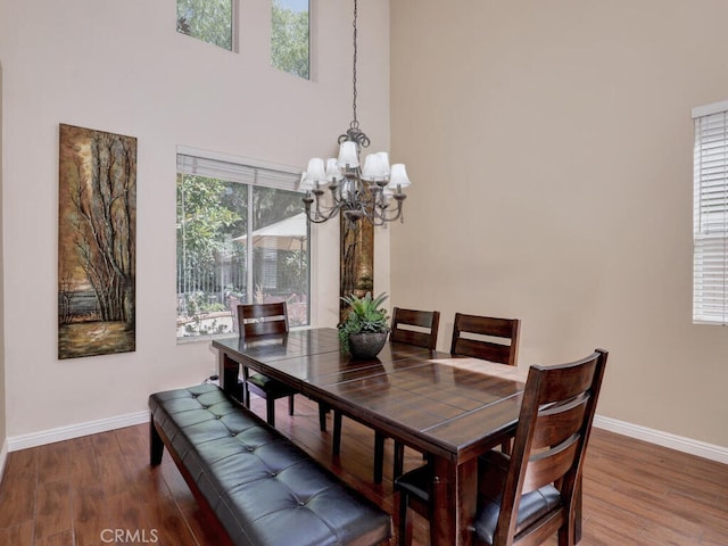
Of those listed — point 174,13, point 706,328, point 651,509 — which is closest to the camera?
point 651,509

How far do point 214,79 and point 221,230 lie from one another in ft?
4.59

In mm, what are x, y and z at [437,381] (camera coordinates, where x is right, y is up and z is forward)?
(340, -503, 1790)

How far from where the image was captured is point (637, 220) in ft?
9.33

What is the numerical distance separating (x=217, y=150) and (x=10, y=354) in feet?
7.31

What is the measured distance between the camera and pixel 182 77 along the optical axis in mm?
3424

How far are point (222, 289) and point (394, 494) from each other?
2.50 metres

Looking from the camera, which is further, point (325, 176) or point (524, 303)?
point (524, 303)

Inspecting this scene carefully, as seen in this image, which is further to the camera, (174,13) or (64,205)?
(174,13)

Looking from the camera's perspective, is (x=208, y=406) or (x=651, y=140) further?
(x=651, y=140)

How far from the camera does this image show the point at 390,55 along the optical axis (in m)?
4.92

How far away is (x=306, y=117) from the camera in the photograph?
4.23 m

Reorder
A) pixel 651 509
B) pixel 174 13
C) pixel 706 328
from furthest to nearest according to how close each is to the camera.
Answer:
pixel 174 13, pixel 706 328, pixel 651 509

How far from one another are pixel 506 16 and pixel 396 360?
3.43 m

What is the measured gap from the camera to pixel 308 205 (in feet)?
8.55

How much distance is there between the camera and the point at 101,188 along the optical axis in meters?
2.99

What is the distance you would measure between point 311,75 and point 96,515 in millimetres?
4275

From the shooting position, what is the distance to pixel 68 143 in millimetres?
2865

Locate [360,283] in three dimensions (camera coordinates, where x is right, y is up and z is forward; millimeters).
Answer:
(-48, -129, 4629)

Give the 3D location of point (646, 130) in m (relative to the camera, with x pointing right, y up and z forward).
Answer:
(2.05, 1.03, 2.80)

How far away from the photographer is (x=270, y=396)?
2678mm

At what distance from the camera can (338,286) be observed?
453cm

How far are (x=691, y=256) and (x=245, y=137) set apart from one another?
12.4 ft
